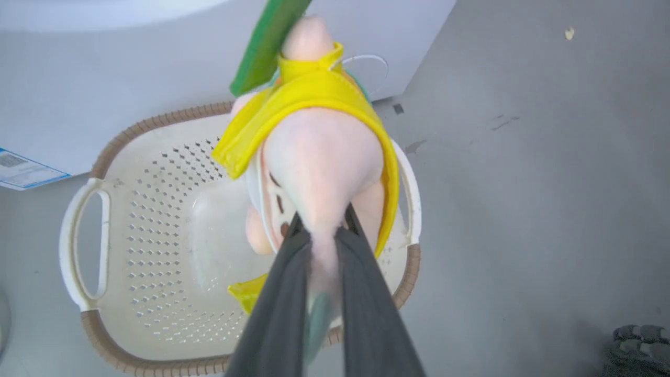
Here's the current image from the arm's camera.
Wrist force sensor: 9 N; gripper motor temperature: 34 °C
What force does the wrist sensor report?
9 N
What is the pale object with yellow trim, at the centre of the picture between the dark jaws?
A plush toy
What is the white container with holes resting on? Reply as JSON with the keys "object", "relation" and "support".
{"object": "white container with holes", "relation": "on", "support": "floor"}
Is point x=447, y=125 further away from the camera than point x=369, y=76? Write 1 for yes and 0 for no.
1
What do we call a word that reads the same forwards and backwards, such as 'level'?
A palindrome
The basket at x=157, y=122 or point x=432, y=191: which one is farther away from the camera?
point x=432, y=191
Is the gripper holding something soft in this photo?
Yes, it is.
